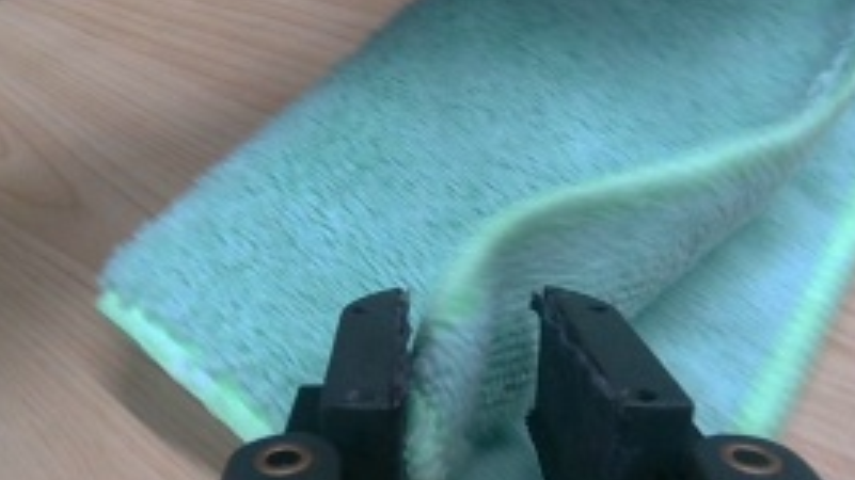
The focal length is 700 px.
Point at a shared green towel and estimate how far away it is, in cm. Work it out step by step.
Pixel: (635, 116)
Edge pixels: (363, 51), (838, 304)
Apparent span = sqrt((838 - 363)^2 + (304 - 51)^2) = 538 px
True span ≈ 13.2 cm
Depth = focal length * true span / apparent span = 700 * 13.2 / 538 = 17.2 cm
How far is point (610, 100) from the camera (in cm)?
17.6
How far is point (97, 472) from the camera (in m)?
0.137
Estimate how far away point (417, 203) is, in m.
0.163
